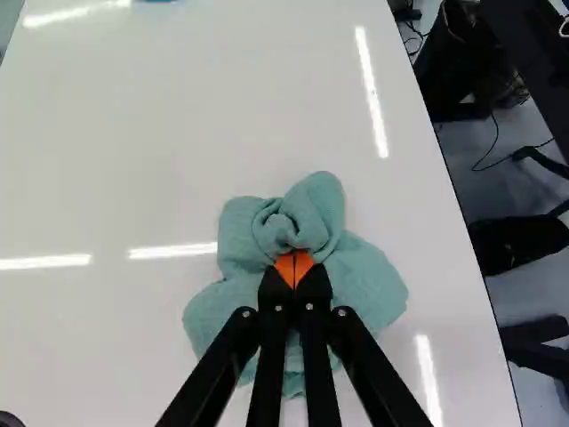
(1) Under 33 cm from the camera, point (150, 415)?
A. Yes
B. No
Solution: A
(2) Please tell me the depth of point (339, 56) as seen from the camera.
A. 42.9 cm
B. 65.0 cm
C. 98.5 cm
D. 28.3 cm
Solution: D
(3) Could you estimate how far point (116, 299) is from the camera?
A. 20.8 cm
B. 11.7 cm
Solution: A
(4) In this image, is point (470, 301) over 10 cm away from the camera?
A. No
B. Yes
Solution: B
(5) Which is the closer of the two, point (374, 72) or point (521, 395)?
A. point (521, 395)
B. point (374, 72)
Solution: B
(6) Range to point (199, 86)?
A. 12.8 cm
B. 56.3 cm
C. 26.9 cm
Solution: C
(7) Using depth, how far is point (521, 395) from point (339, 56)?
A. 310.7 cm
B. 1477.1 cm
C. 677.4 cm
D. 142.5 cm
Solution: D
